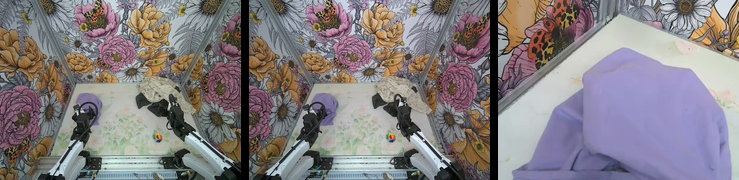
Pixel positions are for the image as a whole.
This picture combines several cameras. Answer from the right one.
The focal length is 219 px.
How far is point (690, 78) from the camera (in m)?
0.317
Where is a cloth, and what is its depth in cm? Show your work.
Position in the image: (645, 122)
Edges: (529, 161), (730, 161)
Size in pixels = 730 - 529 = 201 px
Physical size: about 23.2 cm
Depth = focal length * physical size / size in pixels = 219 * 23.2 / 201 = 25.3 cm
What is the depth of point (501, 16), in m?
0.313
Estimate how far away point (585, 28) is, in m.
0.543
